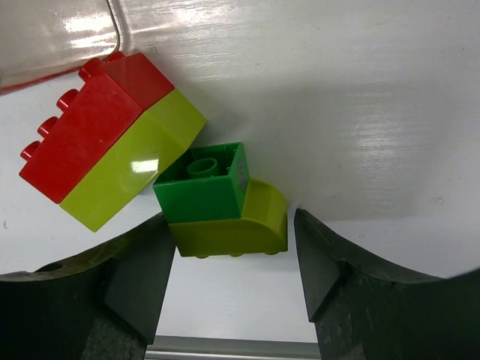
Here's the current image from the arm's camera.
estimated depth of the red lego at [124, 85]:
0.10 meters.
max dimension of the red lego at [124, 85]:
0.07 meters.
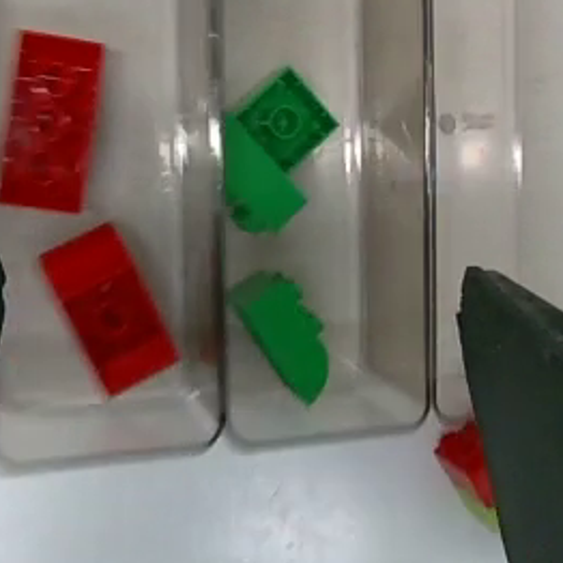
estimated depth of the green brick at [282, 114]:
0.33 meters.
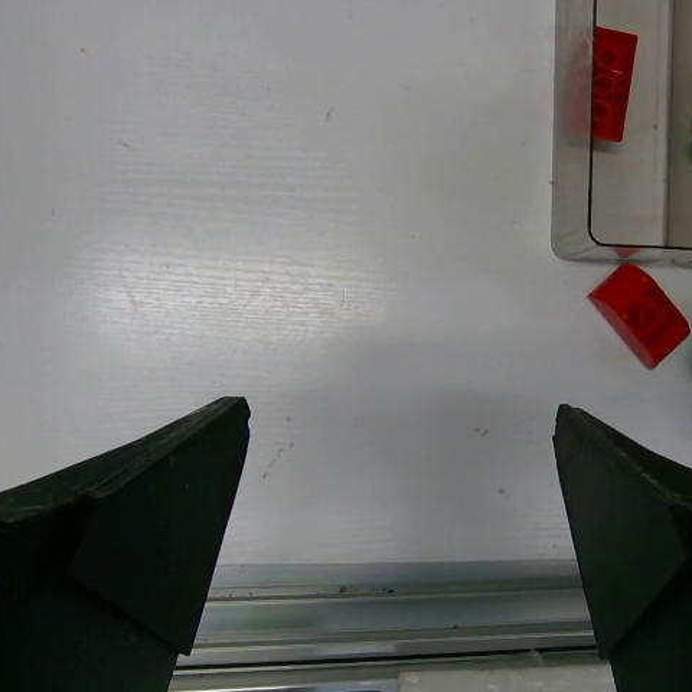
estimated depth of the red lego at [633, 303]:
0.34 meters.
